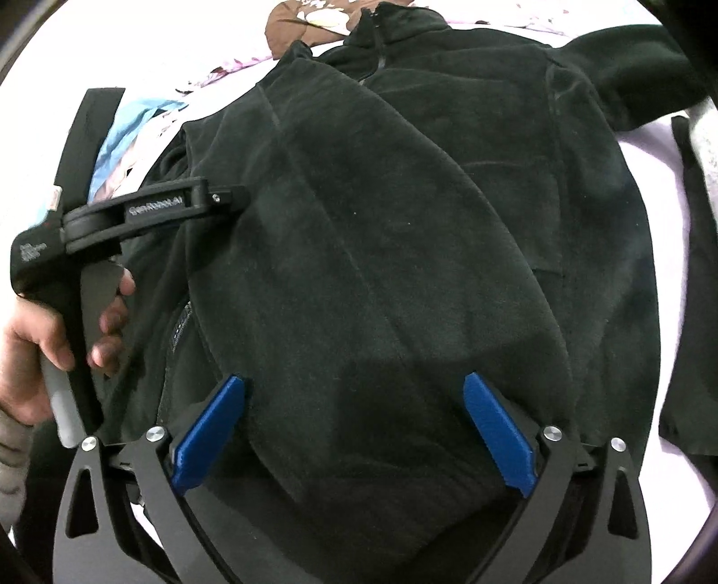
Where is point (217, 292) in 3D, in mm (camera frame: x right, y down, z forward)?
(-70, -5, 133)

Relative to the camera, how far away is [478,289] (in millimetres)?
102

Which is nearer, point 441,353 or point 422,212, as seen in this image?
point 441,353

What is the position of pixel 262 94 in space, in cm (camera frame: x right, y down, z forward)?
(-11.0, -25.5, 25.6)

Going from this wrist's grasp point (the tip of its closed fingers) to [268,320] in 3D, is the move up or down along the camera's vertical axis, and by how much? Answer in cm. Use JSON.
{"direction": "up", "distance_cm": 2.8}

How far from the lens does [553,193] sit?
0.108 m

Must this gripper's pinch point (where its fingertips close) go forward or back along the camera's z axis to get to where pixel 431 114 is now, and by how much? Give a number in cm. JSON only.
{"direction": "forward", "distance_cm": 2.7}

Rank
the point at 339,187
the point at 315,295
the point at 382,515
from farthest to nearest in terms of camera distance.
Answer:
the point at 339,187 > the point at 315,295 > the point at 382,515

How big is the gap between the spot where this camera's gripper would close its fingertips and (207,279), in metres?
0.096

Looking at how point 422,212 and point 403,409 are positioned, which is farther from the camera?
point 422,212

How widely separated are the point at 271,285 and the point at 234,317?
2.4 centimetres

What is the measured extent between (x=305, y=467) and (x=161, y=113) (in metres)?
0.963

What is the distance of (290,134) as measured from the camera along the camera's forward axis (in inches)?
7.00

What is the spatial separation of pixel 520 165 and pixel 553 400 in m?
0.123

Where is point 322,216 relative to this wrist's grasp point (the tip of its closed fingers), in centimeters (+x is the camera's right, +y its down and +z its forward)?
(-1.6, -7.9, 0.4)

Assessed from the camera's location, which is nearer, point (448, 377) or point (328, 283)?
point (448, 377)

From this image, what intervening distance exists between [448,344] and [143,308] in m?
0.209

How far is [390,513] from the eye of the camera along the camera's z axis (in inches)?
3.11

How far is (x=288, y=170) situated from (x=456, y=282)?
0.125m

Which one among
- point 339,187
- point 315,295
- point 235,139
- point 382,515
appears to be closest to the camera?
point 382,515

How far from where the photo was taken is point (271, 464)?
3.82 inches

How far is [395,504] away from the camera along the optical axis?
0.265ft

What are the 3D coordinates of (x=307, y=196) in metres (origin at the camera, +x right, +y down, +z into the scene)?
(-0.024, -0.057, 0.142)

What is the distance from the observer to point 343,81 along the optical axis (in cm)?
20.0

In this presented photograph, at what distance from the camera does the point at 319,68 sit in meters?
0.231

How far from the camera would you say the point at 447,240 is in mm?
111

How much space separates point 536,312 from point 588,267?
0.127ft
